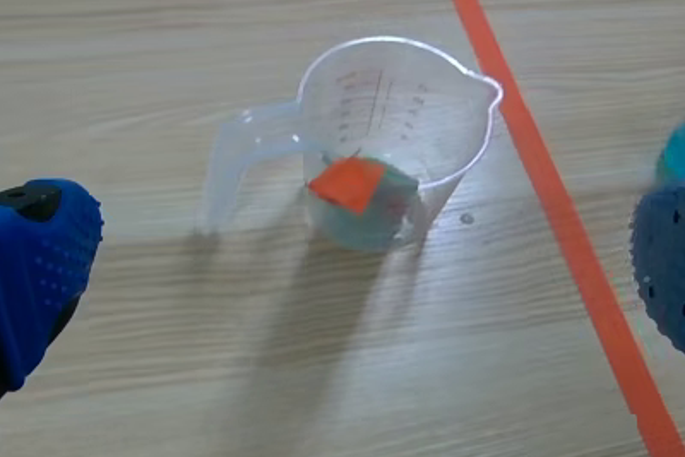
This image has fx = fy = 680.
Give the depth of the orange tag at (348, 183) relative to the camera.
30.3 centimeters
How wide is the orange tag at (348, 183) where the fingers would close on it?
2.4 centimeters
